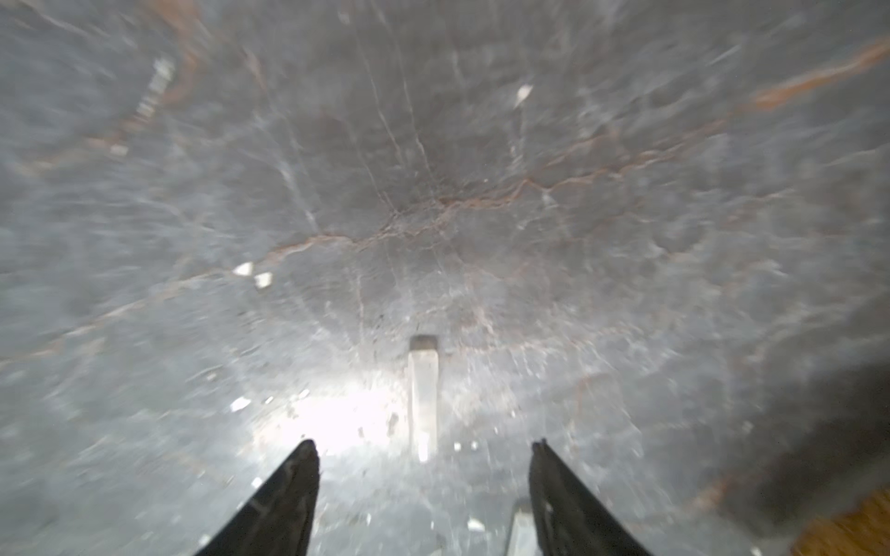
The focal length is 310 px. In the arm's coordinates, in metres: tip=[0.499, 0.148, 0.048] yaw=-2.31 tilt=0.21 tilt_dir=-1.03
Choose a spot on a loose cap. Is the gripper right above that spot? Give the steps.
Loose cap: at (422, 394)
Going straight down, the gripper lands at: (425, 388)
Error right in the picture ≈ -0.002 m
Error up in the picture ≈ -0.003 m
Picture right, in the arm's axes = (cos(yaw), sin(yaw)) = (cos(-2.31), sin(-2.31)) = (-0.674, -0.739)
Picture up, in the arm's axes = (-sin(yaw), cos(yaw)) = (0.739, -0.674)
Move = error right × picture right + error up × picture up = -0.002 × (-0.674, -0.739) + (-0.003) × (0.739, -0.674) = (-0.001, 0.004) m
Goal = tip + move = (0.499, 0.148) + (-0.001, 0.004) = (0.498, 0.152) m
Distance to move = √((-0.001)² + 0.004²) = 0.004 m
Lined up (within 0.02 m)? 0.004 < 0.02, so yes
